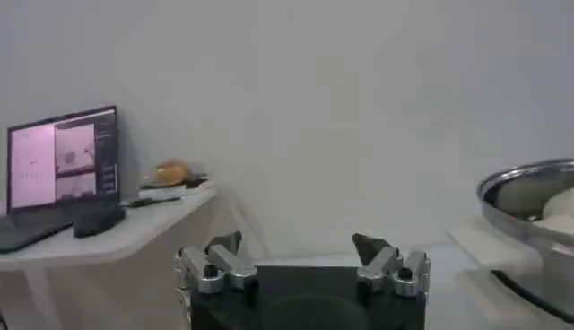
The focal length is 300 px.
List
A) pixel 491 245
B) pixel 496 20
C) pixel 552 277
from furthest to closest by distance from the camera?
1. pixel 496 20
2. pixel 491 245
3. pixel 552 277

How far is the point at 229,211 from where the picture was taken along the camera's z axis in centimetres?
77.0

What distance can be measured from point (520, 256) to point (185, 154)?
70.6 cm

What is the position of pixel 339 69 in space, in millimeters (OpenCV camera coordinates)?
(120, -212, 652)

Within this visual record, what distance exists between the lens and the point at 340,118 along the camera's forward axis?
66.9 centimetres

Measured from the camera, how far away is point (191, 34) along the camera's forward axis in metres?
0.721

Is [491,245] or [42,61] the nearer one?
[491,245]

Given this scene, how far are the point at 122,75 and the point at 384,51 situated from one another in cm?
66.2

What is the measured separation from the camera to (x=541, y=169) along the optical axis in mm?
380

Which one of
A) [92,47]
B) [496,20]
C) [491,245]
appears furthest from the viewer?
[92,47]

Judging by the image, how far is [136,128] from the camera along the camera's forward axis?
31.32 inches

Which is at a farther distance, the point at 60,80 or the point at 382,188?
the point at 60,80

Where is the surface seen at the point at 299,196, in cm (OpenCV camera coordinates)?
(3.4, 7.6, 72.1)

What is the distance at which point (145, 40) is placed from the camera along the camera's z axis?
2.467 ft

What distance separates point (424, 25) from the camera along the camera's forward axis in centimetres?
59.5

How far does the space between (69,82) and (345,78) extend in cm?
76.1

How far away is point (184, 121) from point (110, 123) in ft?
0.642

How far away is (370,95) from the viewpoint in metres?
0.645

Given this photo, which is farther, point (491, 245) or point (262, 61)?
point (262, 61)

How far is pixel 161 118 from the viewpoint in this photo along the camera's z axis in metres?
0.774

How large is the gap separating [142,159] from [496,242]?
79.7 centimetres

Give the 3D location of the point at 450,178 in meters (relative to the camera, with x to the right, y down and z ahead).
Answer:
(0.356, 0.029, 0.633)

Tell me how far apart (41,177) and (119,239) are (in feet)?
1.751
